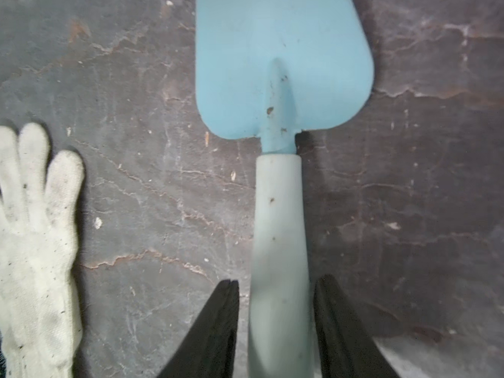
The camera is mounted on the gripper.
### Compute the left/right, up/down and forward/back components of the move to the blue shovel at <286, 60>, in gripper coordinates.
Right by 0.3 cm, up by 7.6 cm, forward by 3.0 cm

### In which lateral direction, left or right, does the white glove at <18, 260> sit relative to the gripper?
Left

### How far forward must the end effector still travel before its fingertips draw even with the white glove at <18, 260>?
7.2 cm

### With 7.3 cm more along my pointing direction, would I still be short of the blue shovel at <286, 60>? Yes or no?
No

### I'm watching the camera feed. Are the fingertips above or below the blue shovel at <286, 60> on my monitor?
Below

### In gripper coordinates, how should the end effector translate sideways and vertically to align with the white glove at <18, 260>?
Left by 19.3 cm, down by 6.2 cm

